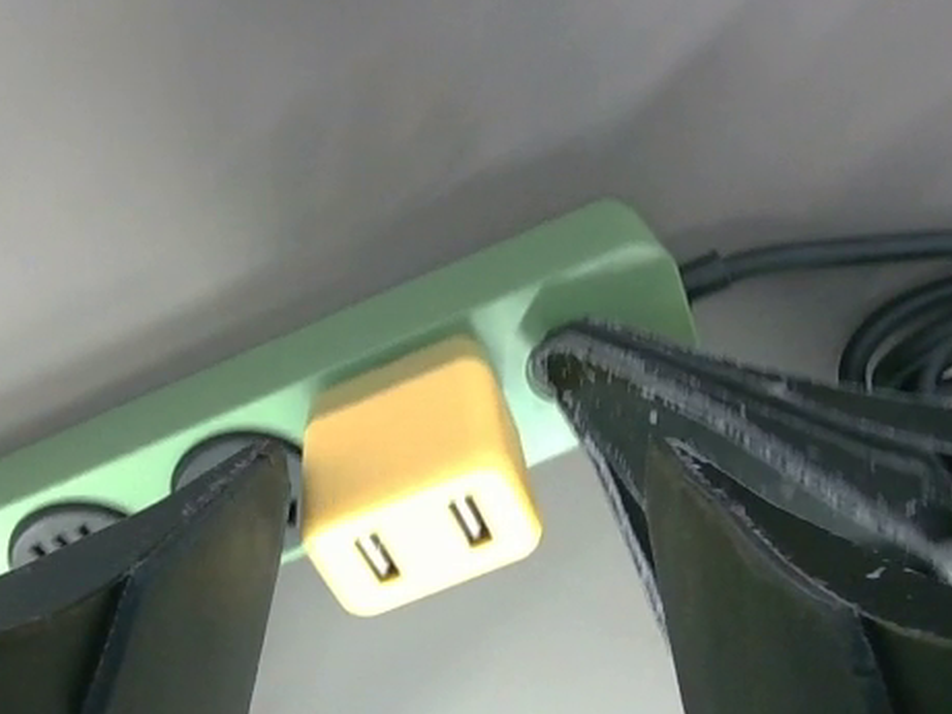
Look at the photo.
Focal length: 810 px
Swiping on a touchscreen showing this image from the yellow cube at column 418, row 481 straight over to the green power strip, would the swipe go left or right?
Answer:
right
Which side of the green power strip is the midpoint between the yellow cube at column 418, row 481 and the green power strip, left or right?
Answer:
left
